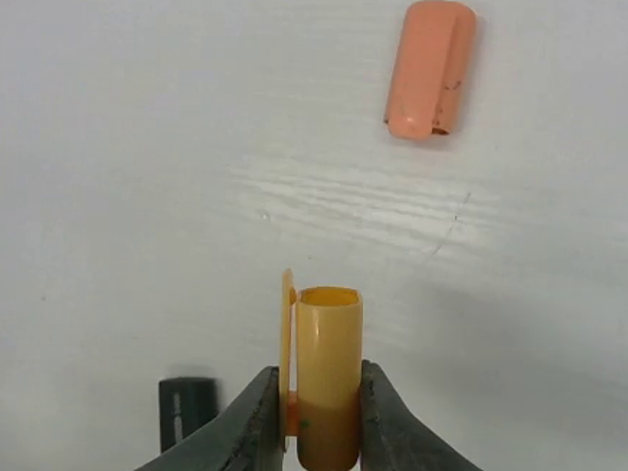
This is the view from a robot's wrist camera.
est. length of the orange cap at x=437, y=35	0.04 m
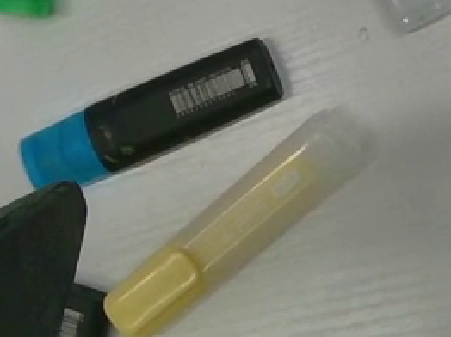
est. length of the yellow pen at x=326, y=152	0.12 m
